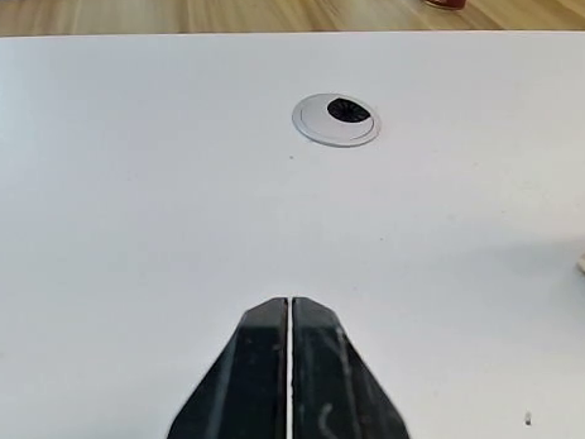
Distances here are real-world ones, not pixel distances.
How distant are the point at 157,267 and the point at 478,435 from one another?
0.15m

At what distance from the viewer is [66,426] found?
0.419ft

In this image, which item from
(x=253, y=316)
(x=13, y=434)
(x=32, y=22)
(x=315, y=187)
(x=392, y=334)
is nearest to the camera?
(x=253, y=316)

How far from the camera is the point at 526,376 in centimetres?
15.9

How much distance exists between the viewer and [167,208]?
207mm

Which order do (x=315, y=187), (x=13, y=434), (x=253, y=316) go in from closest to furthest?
(x=253, y=316) < (x=13, y=434) < (x=315, y=187)

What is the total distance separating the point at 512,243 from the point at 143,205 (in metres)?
0.20

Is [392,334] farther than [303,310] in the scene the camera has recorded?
Yes

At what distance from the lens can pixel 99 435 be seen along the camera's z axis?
0.13 metres

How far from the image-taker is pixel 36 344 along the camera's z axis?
0.485 ft

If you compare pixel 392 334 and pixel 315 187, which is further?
pixel 315 187

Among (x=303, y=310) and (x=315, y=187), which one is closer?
(x=303, y=310)

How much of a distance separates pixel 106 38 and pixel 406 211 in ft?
0.89

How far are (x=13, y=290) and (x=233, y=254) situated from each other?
0.323 ft

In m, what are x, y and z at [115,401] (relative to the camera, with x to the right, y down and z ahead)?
(-0.067, 0.069, 0.136)

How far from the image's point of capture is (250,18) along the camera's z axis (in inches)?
16.55

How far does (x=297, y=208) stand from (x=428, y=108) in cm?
14.9

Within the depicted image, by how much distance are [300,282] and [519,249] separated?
124 millimetres

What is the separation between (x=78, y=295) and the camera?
165mm

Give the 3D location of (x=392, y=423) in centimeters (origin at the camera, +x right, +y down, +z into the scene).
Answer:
(1.6, 3.3, 5.8)

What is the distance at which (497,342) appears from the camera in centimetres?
16.9

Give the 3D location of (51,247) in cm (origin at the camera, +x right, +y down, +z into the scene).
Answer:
(-11.6, 1.4, 18.1)

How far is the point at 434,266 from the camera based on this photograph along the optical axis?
0.647ft
